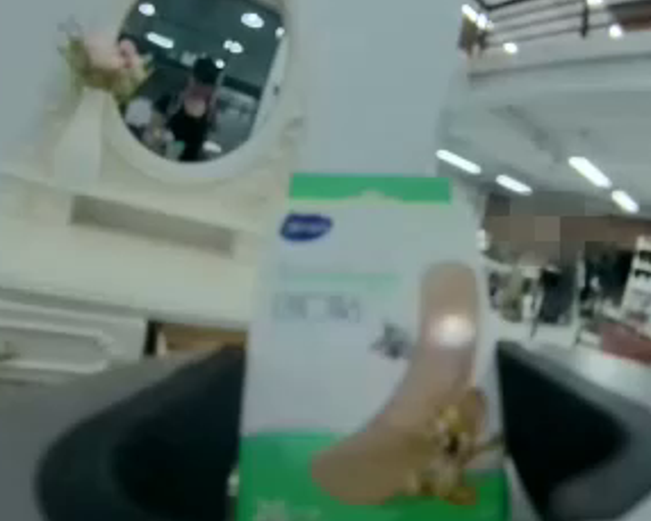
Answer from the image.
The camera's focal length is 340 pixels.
1. pixel (212, 187) or the small green-and-white box at (374, 356) nearer to camera
small green-and-white box at (374, 356)
2. How much extra distance from the camera does pixel (349, 48) have compared with pixel (431, 210) (cm)? No need to be exact. Just the number.
83
3. If I drew a straight line from the small green-and-white box at (374, 356) to pixel (356, 94), how long would it be (cm)? No need to be exact. Just the number.
107
